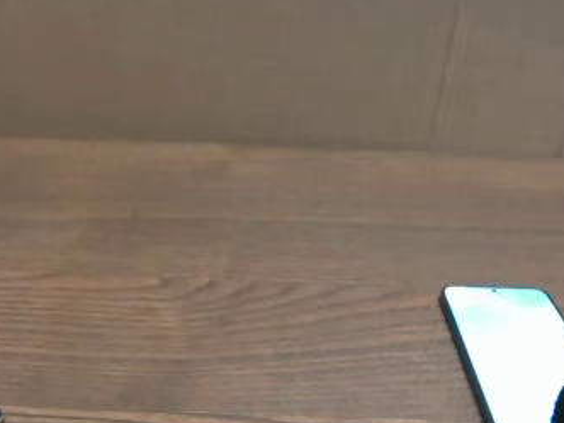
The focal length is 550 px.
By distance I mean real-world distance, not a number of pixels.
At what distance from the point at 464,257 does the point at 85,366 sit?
29.3 cm

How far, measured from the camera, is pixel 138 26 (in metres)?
0.574

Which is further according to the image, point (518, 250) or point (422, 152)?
point (422, 152)

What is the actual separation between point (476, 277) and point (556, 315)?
0.063 m

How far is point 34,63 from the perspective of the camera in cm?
59.7

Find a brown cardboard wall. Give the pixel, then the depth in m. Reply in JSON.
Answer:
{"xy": [228, 16], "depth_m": 0.566}

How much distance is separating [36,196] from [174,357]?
25.3 centimetres

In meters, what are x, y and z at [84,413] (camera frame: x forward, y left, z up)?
(0.293, 0.107, -0.110)

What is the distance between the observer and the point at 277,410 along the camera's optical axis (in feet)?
0.991

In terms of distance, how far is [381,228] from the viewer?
474 millimetres

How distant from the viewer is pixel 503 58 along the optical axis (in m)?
0.579

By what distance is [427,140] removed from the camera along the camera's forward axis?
0.624m

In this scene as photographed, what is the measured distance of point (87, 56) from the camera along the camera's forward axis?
0.591 m

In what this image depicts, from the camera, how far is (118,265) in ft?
1.345

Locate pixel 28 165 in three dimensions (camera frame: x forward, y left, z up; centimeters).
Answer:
(55.2, 25.8, 4.6)

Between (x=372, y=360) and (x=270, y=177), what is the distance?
256mm

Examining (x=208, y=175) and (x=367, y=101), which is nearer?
(x=208, y=175)

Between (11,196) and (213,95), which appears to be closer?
(11,196)
